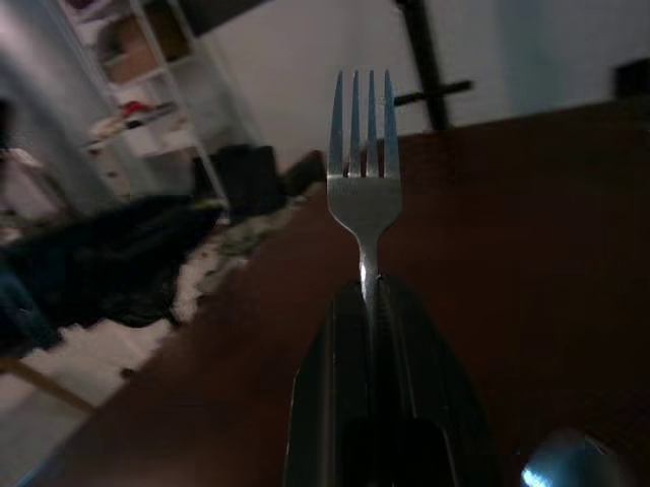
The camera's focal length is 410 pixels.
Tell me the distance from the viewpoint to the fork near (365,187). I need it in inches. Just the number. 5.0
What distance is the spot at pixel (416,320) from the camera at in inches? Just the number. 3.3
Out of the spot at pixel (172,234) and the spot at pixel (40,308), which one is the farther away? spot at pixel (172,234)
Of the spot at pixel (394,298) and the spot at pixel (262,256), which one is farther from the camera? spot at pixel (262,256)
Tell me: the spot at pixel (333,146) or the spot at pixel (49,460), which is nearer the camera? spot at pixel (333,146)
